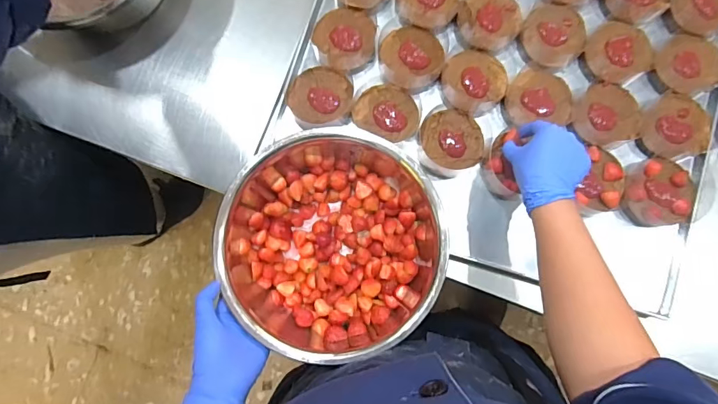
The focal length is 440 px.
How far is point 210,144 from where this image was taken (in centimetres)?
65.8

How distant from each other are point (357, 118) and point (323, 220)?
0.156 metres

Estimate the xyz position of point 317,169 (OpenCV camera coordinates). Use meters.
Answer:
(-0.055, -0.044, 0.587)

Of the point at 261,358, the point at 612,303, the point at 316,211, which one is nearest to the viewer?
the point at 612,303

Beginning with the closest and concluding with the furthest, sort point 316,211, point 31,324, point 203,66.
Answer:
point 316,211
point 203,66
point 31,324

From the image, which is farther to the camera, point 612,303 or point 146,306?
point 146,306

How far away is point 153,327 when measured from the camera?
1.324 m

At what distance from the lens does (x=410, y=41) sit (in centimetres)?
64.2

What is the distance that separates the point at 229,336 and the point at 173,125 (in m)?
0.349

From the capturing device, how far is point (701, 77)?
63.5cm

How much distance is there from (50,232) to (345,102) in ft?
1.537

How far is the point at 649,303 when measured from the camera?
0.651 metres

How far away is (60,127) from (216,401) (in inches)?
19.63

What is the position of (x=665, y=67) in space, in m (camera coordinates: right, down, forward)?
(0.438, -0.193, 0.626)

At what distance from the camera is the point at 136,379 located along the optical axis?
4.294 ft

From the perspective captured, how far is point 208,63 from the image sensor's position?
67.7 cm

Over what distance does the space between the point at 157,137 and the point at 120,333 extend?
35.99 inches

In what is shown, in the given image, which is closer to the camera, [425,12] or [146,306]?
[425,12]

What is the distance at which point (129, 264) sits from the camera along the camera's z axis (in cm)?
132.4

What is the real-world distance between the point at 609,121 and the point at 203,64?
60.7 centimetres

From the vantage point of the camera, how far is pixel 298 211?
607mm

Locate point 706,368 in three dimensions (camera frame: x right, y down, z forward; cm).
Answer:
(48.6, 23.3, 61.3)
